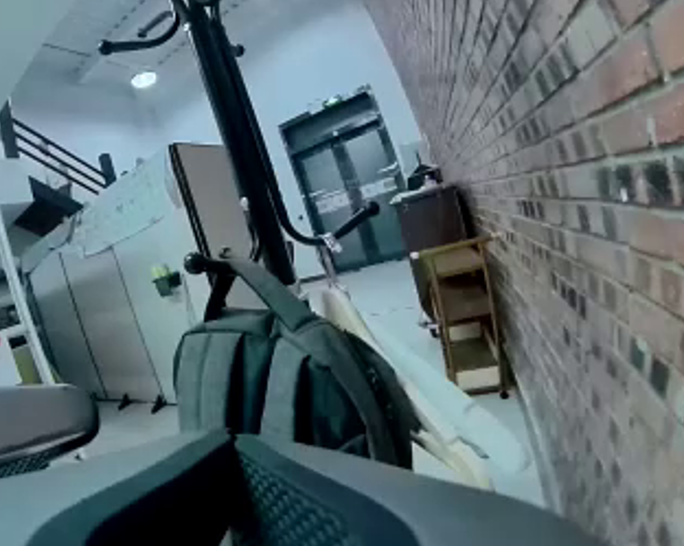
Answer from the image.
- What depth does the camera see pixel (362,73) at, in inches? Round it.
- The depth is 197 inches.
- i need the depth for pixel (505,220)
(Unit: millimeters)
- Depth: 1248 millimeters.
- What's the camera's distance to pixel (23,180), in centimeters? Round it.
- About 262 centimeters from the camera.
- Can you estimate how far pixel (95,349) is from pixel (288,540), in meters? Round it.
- Looks like 3.16 meters.
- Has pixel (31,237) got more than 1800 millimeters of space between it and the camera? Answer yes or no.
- yes
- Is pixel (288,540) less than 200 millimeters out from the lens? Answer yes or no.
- yes
